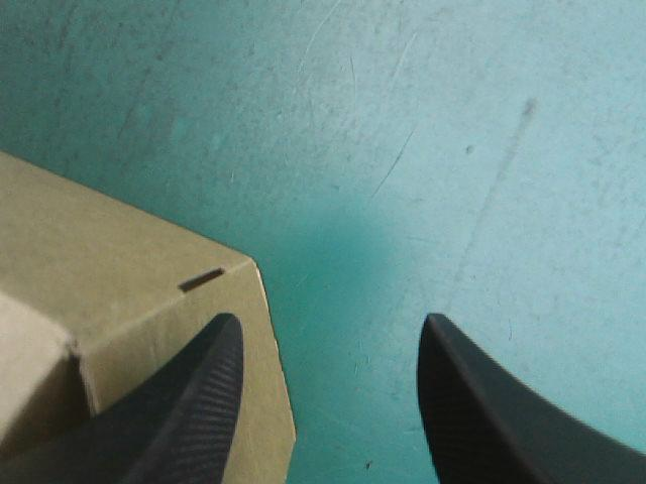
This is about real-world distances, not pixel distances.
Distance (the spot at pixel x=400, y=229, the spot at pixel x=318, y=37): 11 cm
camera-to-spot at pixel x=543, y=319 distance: 27 cm
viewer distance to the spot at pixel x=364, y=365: 27 cm
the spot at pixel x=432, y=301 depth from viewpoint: 27 cm
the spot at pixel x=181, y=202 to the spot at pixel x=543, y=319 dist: 20 cm
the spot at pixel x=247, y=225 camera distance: 27 cm
